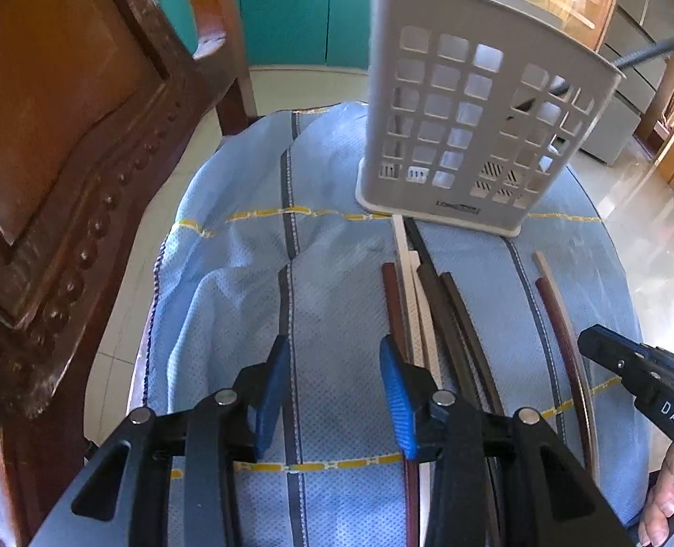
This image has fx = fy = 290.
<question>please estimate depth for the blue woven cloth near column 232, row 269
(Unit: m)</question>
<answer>0.171 m</answer>
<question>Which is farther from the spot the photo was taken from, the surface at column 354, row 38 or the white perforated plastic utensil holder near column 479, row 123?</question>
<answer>The surface at column 354, row 38</answer>
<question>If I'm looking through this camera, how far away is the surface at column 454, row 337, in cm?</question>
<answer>15.9 cm</answer>
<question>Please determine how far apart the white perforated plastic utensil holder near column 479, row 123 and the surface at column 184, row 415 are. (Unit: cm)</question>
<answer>18.7 cm</answer>
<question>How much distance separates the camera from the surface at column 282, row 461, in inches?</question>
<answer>4.7 in</answer>
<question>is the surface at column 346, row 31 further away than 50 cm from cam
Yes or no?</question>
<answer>Yes</answer>
